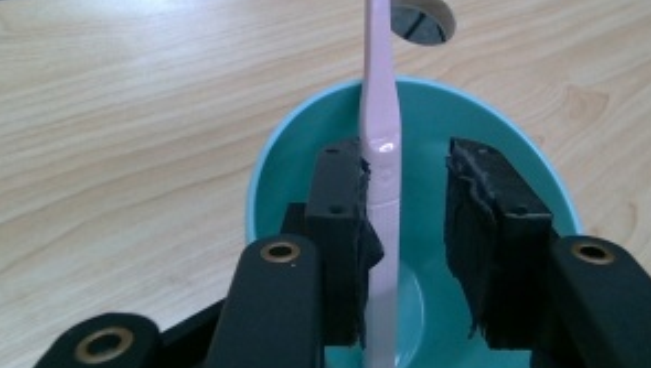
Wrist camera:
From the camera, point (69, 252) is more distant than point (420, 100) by 52 mm.
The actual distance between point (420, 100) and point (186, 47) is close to 158 mm.
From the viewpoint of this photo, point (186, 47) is 256 mm away.
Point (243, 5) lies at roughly 277 mm from the camera.
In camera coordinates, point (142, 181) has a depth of 218 mm.
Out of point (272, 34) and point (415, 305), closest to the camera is point (415, 305).
